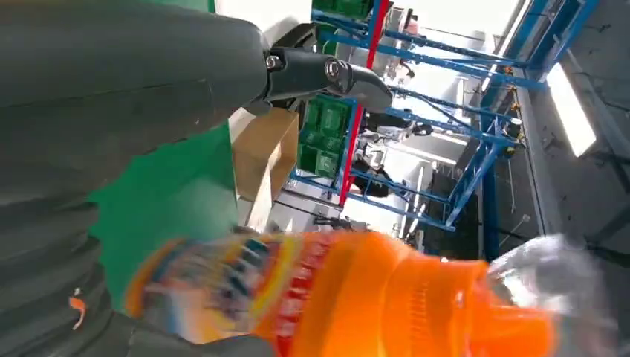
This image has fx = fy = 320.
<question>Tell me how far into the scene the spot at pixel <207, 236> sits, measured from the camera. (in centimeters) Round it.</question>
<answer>89cm.</answer>
